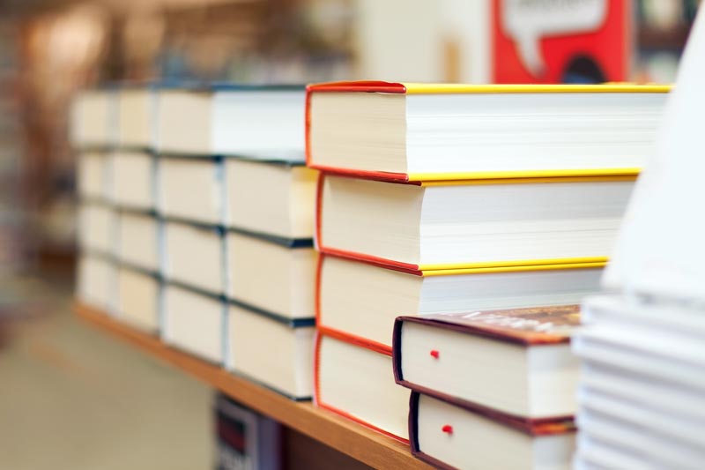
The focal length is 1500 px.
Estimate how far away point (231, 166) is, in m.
1.083
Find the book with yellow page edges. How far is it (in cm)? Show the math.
Position in the image: (480, 129)
Edges: (306, 134), (655, 129)
Span in pixels = √((655 - 306)² + (134 - 129)²) = 349 px
Real span ≈ 19.9 cm
Distance from the camera = focal length × real span / span in pixels = 1500 × 19.9 / 349 = 85.5 cm
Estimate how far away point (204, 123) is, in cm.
111.8
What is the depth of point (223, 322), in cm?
109.4
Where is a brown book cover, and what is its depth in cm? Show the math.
Position in the image: (496, 330)
Edges: (392, 363), (579, 323)
Span in pixels = √((579 - 392)² + (363 - 323)²) = 191 px
Real span ≈ 9.8 cm
Distance from the camera = focal length × real span / span in pixels = 1500 × 9.8 / 191 = 77.0 cm
